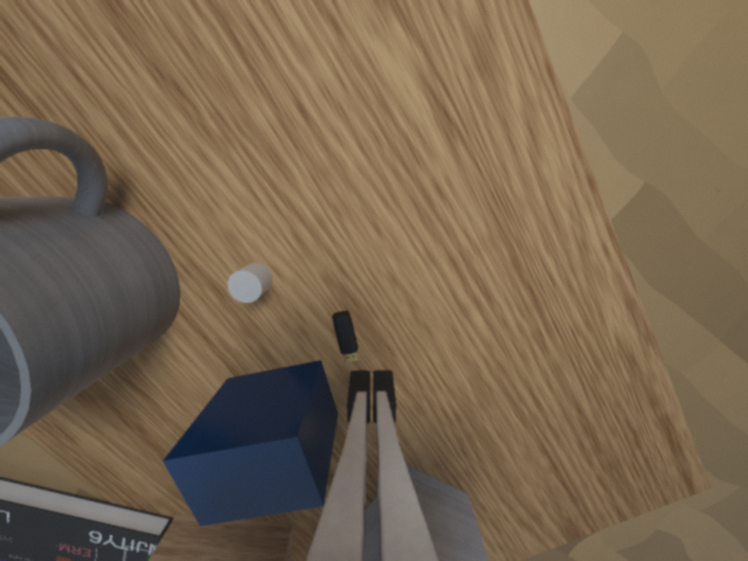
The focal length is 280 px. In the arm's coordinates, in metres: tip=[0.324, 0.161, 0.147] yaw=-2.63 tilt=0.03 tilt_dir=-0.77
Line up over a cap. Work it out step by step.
Cap: at (249, 282)
Going straight down, the gripper lands at: (372, 320)
Gap right in the picture: about -0.063 m
Gap up in the picture: about 0.029 m
Picture right, in the arm's axes = (cos(yaw), sin(yaw)) = (cos(-2.63), sin(-2.63)) = (-0.872, -0.490)
Picture up, in the arm's axes = (-sin(yaw), cos(yaw)) = (0.490, -0.872)
Move = gap right * picture right + gap up * picture up = -0.063 * (-0.872, -0.490) + 0.029 * (0.490, -0.872) = (0.069, 0.006) m
New position = tip + move = (0.324, 0.161) + (0.069, 0.006) = (0.393, 0.167) m
Length of the move = sqrt(0.069^2 + 0.006^2) = 0.069 m
Lined up to begin with (within 0.02 m)? 0.069 >= 0.02, so no
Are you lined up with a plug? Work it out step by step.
Plug: at (345, 336)
Going straight down, the gripper lands at: (372, 320)
Gap right in the picture: about -0.015 m
Gap up in the picture: about -0.005 m
Picture right, in the arm's axes = (cos(yaw), sin(yaw)) = (cos(-2.63), sin(-2.63)) = (-0.872, -0.490)
Picture up, in the arm's axes = (-sin(yaw), cos(yaw)) = (0.490, -0.872)
Move = gap right * picture right + gap up * picture up = -0.015 * (-0.872, -0.490) + (-0.005) * (0.490, -0.872) = (0.011, 0.012) m
New position = tip + move = (0.324, 0.161) + (0.011, 0.012) = (0.335, 0.173) m
Length of the move = sqrt(0.011^2 + 0.012^2) = 0.016 m
Lined up (within 0.02 m)? 0.016 < 0.02, so yes
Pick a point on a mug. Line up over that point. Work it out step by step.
Mug: at (71, 282)
Going straight down, the gripper lands at: (372, 320)
Gap right in the picture: about -0.112 m
Gap up in the picture: about 0.041 m
Picture right, in the arm's axes = (cos(yaw), sin(yaw)) = (cos(-2.63), sin(-2.63)) = (-0.872, -0.490)
Picture up, in the arm's axes = (-sin(yaw), cos(yaw)) = (0.490, -0.872)
Move = gap right * picture right + gap up * picture up = -0.112 * (-0.872, -0.490) + 0.041 * (0.490, -0.872) = (0.118, 0.019) m
New position = tip + move = (0.324, 0.161) + (0.118, 0.019) = (0.442, 0.180) m
Length of the move = sqrt(0.118^2 + 0.019^2) = 0.120 m
Lined up to begin with (within 0.02 m)? 0.120 >= 0.02, so no
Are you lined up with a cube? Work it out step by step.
Cube: at (441, 520)
Going straight down, the gripper lands at: (372, 320)
Gap right in the picture: about 0.042 m
Gap up in the picture: about -0.121 m
Picture right, in the arm's axes = (cos(yaw), sin(yaw)) = (cos(-2.63), sin(-2.63)) = (-0.872, -0.490)
Picture up, in the arm's axes = (-sin(yaw), cos(yaw)) = (0.490, -0.872)
Move = gap right * picture right + gap up * picture up = 0.042 * (-0.872, -0.490) + (-0.121) * (0.490, -0.872) = (-0.096, 0.085) m
New position = tip + move = (0.324, 0.161) + (-0.096, 0.085) = (0.228, 0.246) m
Length of the move = sqrt((-0.096)^2 + 0.085^2) = 0.128 m
Lined up (within 0.02 m)? 0.128 >= 0.02, so no
